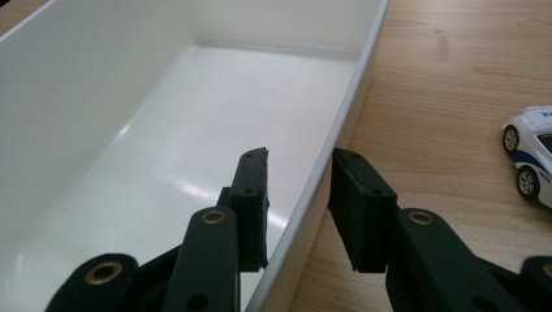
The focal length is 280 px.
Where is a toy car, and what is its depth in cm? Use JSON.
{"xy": [533, 152], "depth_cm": 14.0}
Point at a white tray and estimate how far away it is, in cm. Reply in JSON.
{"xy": [163, 130], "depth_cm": 22.5}
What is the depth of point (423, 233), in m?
0.064
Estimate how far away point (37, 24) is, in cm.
17.3
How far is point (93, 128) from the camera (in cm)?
21.4
